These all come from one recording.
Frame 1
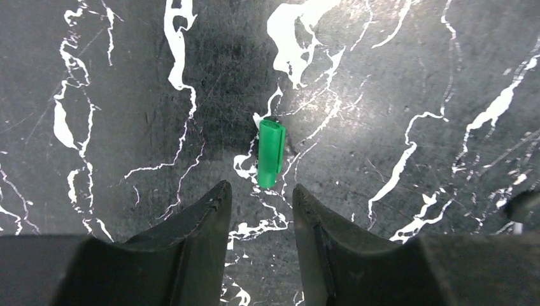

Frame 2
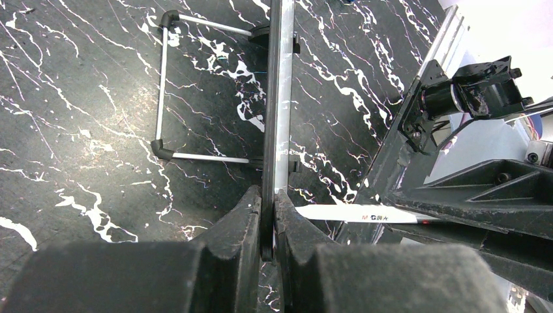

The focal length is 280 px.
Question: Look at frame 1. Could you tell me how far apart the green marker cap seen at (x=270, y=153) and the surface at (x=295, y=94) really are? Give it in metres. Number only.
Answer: 0.034

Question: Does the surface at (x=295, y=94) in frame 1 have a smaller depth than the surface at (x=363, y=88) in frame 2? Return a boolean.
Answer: true

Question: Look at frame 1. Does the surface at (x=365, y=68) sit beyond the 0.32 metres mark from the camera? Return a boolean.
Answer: false

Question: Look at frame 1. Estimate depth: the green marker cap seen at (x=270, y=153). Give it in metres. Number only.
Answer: 0.151

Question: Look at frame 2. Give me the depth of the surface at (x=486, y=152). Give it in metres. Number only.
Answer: 0.646

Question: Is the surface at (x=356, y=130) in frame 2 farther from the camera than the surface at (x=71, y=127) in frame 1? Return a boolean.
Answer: true

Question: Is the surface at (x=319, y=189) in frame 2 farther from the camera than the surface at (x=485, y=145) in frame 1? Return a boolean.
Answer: true

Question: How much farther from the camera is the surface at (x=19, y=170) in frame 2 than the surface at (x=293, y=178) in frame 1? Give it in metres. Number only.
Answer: 0.052

